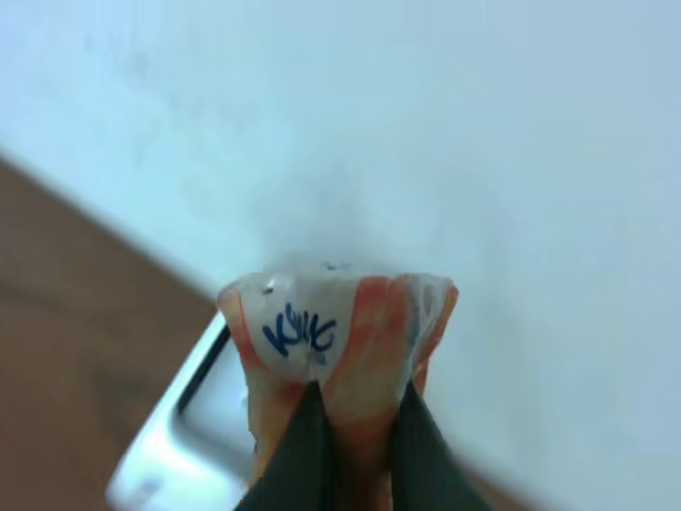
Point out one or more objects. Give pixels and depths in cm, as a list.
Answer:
- white barcode scanner (176,435): 23.6 cm

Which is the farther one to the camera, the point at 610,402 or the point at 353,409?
the point at 610,402

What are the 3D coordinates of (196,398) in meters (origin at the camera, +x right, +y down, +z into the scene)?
(-0.077, 0.077, 0.249)

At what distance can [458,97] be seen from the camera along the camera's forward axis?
0.224 meters

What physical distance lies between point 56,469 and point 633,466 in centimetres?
37.8

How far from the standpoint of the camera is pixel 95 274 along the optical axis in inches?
13.33

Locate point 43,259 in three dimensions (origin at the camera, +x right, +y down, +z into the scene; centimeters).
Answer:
(-21.2, 0.3, 33.0)

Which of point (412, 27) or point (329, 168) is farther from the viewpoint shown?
point (329, 168)

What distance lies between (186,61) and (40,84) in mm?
129

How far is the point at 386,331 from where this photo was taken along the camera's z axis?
3.31 inches

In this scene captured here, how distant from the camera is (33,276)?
319 mm

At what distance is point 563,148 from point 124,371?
11.60 inches

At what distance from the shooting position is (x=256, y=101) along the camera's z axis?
10.38 inches

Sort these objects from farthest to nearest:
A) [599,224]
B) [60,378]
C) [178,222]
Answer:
1. [178,222]
2. [60,378]
3. [599,224]

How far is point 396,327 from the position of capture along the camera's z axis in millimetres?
84

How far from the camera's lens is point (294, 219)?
0.304m

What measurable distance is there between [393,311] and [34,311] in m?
0.307

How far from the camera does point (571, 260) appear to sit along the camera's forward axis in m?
0.251
